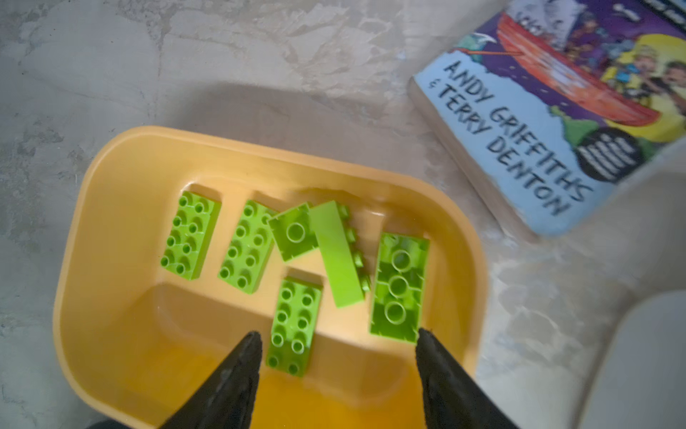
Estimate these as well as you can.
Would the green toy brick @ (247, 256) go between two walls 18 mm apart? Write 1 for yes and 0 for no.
0
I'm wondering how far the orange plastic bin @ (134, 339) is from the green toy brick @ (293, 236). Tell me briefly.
About 148 mm apart.
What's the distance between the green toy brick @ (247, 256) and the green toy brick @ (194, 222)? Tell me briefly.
About 54 mm, straight-line.
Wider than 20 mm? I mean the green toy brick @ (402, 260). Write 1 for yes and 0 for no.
1
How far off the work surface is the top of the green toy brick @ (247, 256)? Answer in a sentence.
It reaches 17 mm.
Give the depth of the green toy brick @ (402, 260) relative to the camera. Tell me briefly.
Roughly 165 mm from the viewpoint.
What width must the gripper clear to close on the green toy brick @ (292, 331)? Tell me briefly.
roughly 33 mm
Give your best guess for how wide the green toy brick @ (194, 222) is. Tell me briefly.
34 mm, roughly.
